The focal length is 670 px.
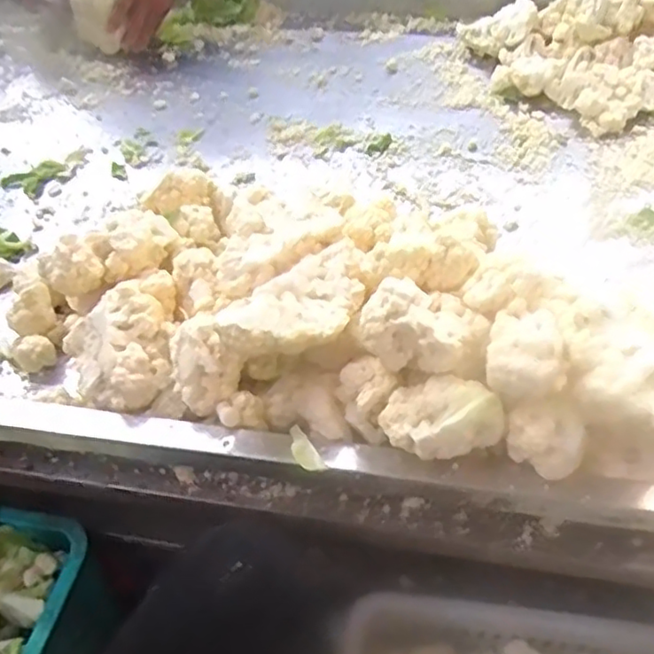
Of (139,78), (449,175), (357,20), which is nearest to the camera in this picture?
(449,175)

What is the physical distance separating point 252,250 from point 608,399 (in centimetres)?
33.4

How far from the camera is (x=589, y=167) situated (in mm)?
939

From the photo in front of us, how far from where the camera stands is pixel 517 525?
55.4cm

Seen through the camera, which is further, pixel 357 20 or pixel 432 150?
pixel 357 20

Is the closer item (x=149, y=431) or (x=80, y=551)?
(x=149, y=431)

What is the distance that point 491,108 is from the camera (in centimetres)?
105.3

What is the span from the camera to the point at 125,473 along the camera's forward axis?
0.609m

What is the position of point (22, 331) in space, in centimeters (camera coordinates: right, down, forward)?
(-32.1, 0.5, 70.2)

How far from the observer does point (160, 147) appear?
100.7cm

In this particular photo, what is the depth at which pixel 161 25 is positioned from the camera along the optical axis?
1.215m

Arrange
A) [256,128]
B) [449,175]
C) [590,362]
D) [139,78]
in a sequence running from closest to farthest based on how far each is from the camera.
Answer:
1. [590,362]
2. [449,175]
3. [256,128]
4. [139,78]

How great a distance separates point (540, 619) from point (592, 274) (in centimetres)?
40.3

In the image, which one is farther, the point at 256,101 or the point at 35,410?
the point at 256,101

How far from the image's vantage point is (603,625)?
641 mm

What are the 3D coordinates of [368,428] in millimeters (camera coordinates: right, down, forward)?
(34, 85, 556)

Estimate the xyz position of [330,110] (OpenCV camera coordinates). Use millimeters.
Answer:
(6, -345, 1061)

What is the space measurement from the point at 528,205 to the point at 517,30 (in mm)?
415

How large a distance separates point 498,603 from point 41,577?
0.459 m

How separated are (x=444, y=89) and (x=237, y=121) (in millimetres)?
346

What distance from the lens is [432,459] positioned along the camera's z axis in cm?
53.6

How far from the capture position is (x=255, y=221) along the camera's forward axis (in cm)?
71.6

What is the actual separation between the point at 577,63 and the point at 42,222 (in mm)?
853
